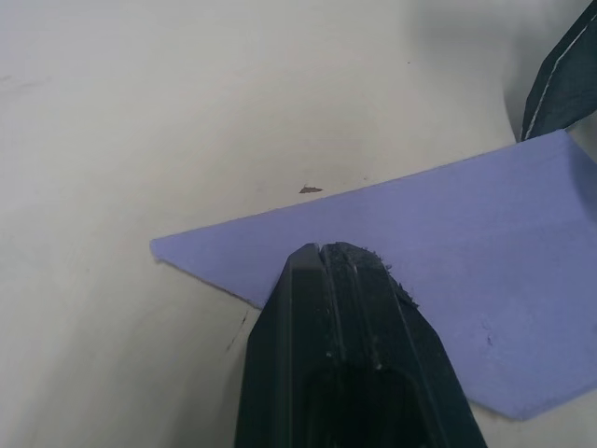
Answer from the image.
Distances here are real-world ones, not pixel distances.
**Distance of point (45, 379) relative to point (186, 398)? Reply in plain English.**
Somewhere around 1.3 inches.

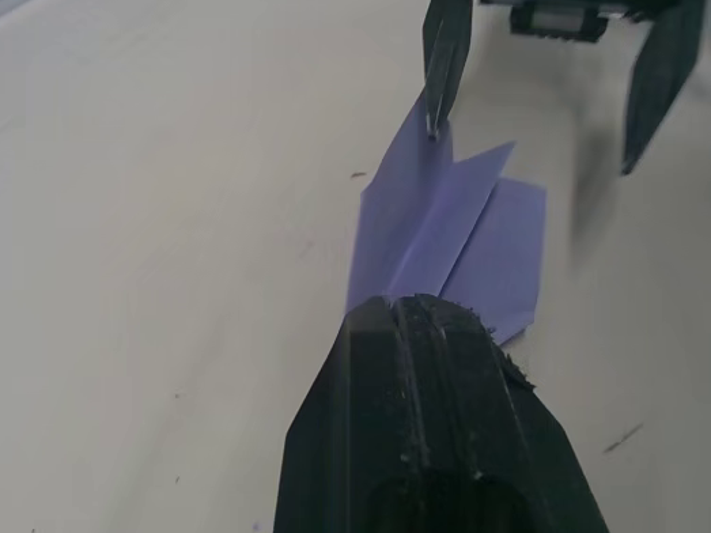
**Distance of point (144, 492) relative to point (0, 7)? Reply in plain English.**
Somewhere around 16.3 inches.

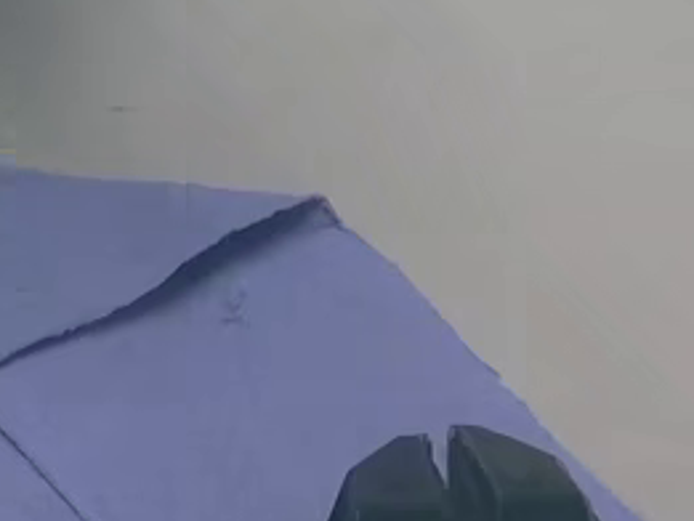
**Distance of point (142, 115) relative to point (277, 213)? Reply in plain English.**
Somewhere around 0.9 inches.

